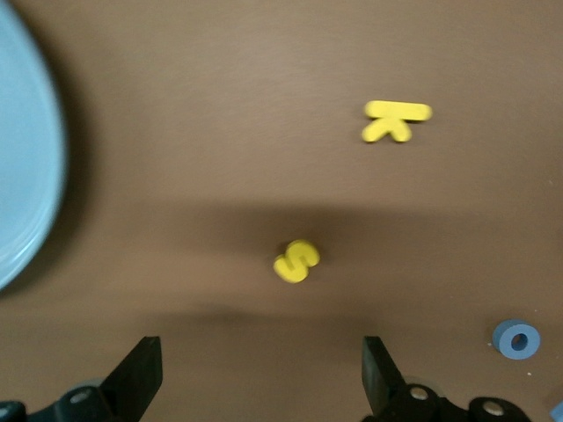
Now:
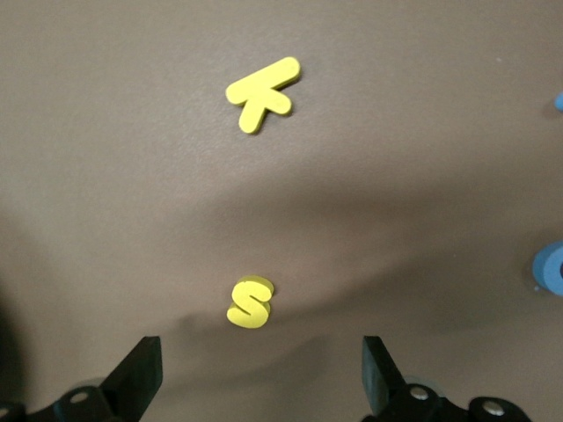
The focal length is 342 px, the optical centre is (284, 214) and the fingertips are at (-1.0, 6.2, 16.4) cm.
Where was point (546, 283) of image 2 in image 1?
[499, 344]
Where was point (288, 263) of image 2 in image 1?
[339, 246]
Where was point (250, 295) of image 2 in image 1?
[302, 256]
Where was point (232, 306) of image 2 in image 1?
[281, 258]
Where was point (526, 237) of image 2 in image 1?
[504, 307]
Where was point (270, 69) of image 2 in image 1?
[409, 105]
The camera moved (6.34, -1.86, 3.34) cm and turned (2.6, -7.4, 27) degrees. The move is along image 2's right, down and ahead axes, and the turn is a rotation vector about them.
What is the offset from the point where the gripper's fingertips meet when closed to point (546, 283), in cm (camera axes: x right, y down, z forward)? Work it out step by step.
Same point in image 1: (499, 344)
Lens distortion: small
Corrected for the turn = (499, 344) rotated by (-2.6, 7.4, -27) degrees = (614, 239)
Disparity in x = 614 - 546 = 68 px
Pixels from centre = 614 - 284 = 330 px
Depth = (focal length · move right - pixels from centre · move ahead) / disparity = (342 · 6.34 - 330 · 3.34) / 68 = (2168.28 - 1102.2) / 68 = 1066.08 / 68 = 15.7 cm
Right of the camera ≈ 12.2 cm
Down from the camera ≈ 3.2 cm
From the fingertips = (right, down, depth) - fingertips = (12.2, 3.2, 15.7) - (-1.0, 6.2, 16.4) = (13.2, -3.0, -0.7) cm
Between the fingers? no
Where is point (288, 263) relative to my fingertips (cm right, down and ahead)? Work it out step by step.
Same point in image 1: (339, 246)
Lens distortion: small
Corrected for the turn = (339, 246) rotated by (-2.6, 7.4, -27) degrees = (397, 222)
Disparity in x = 397 - 288 = 109 px
Pixels from centre = 397 - 284 = 113 px
Depth = (focal length · move right - pixels from centre · move ahead) / disparity = (342 · 6.34 - 113 · 3.34) / 109 = (2168.28 - 377.42) / 109 = 1790.86 / 109 = 16.4 cm
Right of the camera = (x - centre x) · depth / focal length = (288 - 284) · 16.4 / 342 = 0.2 cm
Down from the camera = (y - centre y) · depth / focal length = (263 - 214) · 16.4 / 342 = 2.3 cm
From the fingertips = (right, down, depth) - fingertips = (0.2, 2.3, 16.4) - (-1.0, 6.2, 16.4) = (1.2, -3.9, 0.0) cm
Between the fingers? no
